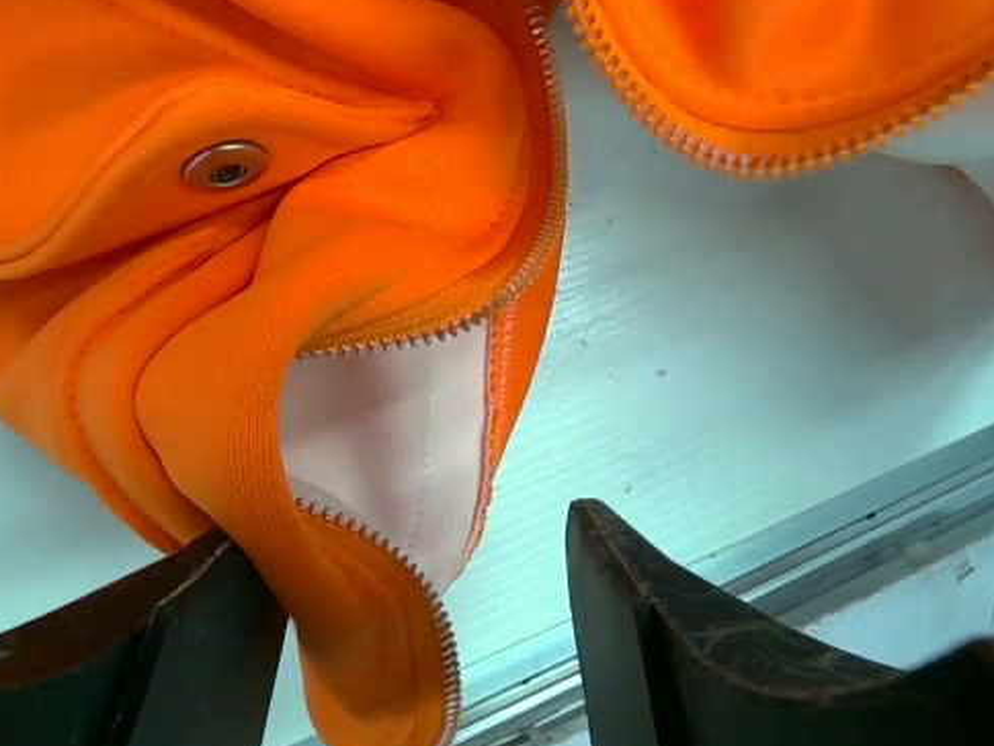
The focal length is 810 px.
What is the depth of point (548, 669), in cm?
26.7
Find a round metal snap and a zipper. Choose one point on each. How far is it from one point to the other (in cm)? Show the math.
Round metal snap: at (234, 164), depth ≈ 16.3 cm
Zipper: at (648, 103), depth ≈ 11.5 cm
Difference in the image plane ≈ 7.3 cm
Depth difference = 16.3 - 11.5 = 4.8 cm
Distance = √(difference in the image plane² + depth difference²) = √(7.3² + 4.8²) = 8.7 cm
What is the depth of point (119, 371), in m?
0.150
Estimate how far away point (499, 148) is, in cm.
15.4
